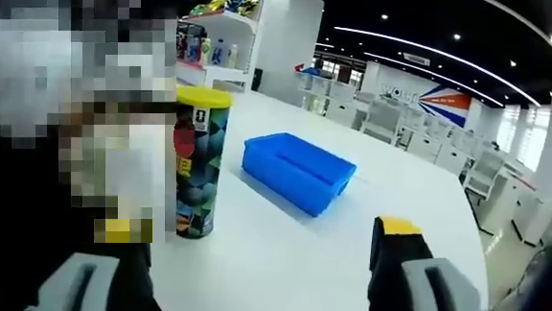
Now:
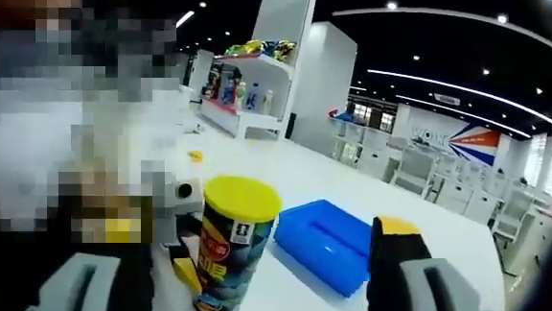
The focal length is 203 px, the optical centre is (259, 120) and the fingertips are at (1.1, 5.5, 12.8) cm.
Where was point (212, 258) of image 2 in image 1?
[180, 155]
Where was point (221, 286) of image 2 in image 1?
[189, 185]
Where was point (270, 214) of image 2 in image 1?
[223, 102]
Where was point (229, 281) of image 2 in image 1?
[196, 179]
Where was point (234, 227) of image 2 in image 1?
[194, 114]
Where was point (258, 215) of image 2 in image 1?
[212, 100]
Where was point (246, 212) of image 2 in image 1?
[205, 100]
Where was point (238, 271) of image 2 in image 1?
[202, 166]
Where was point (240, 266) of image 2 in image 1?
[203, 159]
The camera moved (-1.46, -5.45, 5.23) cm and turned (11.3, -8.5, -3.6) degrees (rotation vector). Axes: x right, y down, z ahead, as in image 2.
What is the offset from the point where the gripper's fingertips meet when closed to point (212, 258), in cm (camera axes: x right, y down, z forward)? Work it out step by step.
Match in image 1: (180, 155)
Lens distortion: too large to triangulate
Depth ≈ 14.8 cm
Right of the camera ≈ -4.2 cm
Down from the camera ≈ 12.4 cm
From the fingertips = (right, down, depth) − fingertips = (-4.2, 12.4, 14.8) − (1.1, 5.5, 12.8) = (-5.3, 6.9, 2.0) cm
Would the fingertips close on that exact spot? no
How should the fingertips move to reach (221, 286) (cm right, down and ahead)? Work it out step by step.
Match in image 1: (189, 185)
Lens distortion: too large to triangulate
Depth ≈ 15.1 cm
Right of the camera ≈ -3.8 cm
Down from the camera ≈ 16.8 cm
From the fingertips = (right, down, depth) − fingertips = (-3.8, 16.8, 15.1) − (1.1, 5.5, 12.8) = (-4.9, 11.3, 2.3) cm
Would the fingertips close on that exact spot? no
